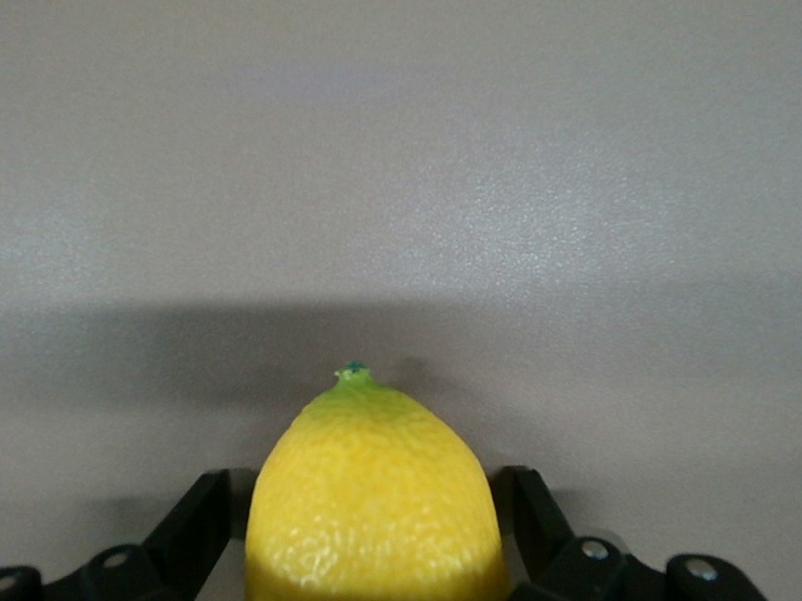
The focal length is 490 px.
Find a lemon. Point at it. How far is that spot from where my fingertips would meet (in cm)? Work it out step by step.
Where the fingertips would meet: pixel (371, 478), depth ~ 16.4 cm
Lemon: pixel (371, 506), depth ~ 10.0 cm
Forward = object depth - fingertip depth = 10.0 - 16.4 = -6.4 cm
Right of the fingertips ~ 0.4 cm
Down from the fingertips ~ -1.8 cm
Total distance = sqrt(forward**2 + right**2 + down**2) = sqrt((-6.4)**2 + 0.4**2 + (-1.8)**2) = 6.7 cm
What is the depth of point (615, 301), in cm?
14.7
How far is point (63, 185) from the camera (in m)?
0.148
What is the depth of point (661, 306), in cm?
14.7
